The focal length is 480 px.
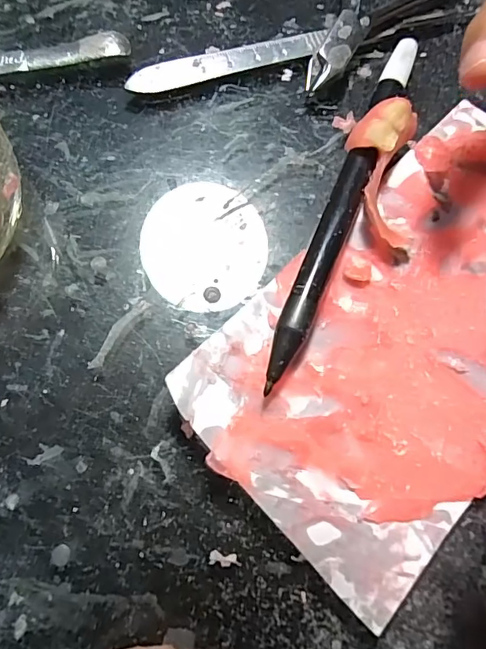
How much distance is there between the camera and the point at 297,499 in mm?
126

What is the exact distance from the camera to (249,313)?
0.139 m

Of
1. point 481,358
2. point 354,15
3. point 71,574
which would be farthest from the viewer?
point 354,15

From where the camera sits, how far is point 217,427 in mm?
126

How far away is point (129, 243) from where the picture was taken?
14.9 centimetres

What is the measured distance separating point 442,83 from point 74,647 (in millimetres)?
208

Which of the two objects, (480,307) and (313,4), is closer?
(480,307)

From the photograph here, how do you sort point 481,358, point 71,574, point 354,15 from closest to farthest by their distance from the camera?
point 71,574 < point 481,358 < point 354,15

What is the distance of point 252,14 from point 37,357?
152 mm

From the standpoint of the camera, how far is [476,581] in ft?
0.430

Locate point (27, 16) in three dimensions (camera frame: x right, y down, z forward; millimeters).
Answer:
(-84, -120, 168)

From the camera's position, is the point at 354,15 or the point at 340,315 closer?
the point at 340,315

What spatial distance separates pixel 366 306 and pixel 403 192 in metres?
0.043

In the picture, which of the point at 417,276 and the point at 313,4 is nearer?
the point at 417,276

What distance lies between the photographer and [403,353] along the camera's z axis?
141 mm

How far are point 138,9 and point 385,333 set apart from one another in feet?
0.504

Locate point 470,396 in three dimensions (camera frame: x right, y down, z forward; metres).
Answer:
(0.061, 0.018, 0.139)

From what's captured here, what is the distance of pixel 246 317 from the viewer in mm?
139

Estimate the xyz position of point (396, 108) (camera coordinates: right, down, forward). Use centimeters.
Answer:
(4.8, -6.9, 15.0)

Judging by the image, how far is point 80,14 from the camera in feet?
0.565

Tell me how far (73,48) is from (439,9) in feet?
0.463

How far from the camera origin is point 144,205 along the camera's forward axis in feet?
0.501

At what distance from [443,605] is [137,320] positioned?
4.11 inches
